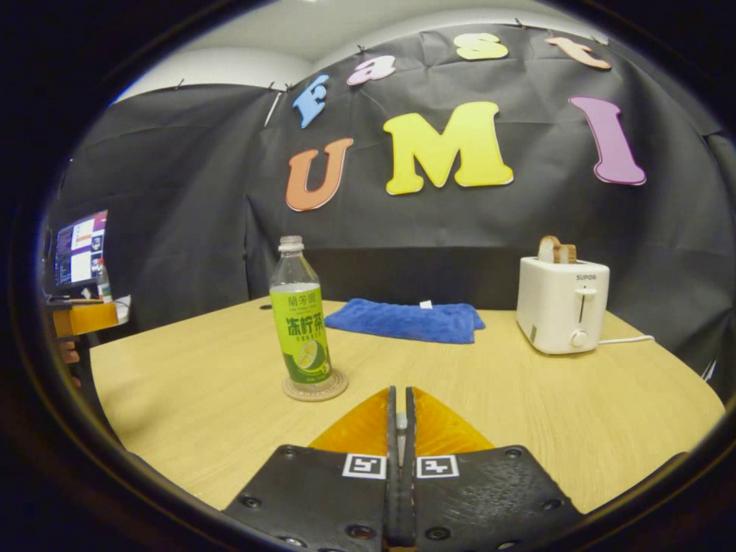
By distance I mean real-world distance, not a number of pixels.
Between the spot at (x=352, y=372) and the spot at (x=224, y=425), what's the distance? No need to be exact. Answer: It's about 0.20 m.
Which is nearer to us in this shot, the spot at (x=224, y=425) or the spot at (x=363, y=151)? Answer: The spot at (x=224, y=425), I think.
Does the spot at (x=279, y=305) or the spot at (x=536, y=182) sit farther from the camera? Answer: The spot at (x=536, y=182) sits farther back.
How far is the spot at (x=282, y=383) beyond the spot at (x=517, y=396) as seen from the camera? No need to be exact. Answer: Roughly 0.07 m farther from the camera.
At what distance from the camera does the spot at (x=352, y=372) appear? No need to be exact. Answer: It's roughly 0.33 m from the lens.
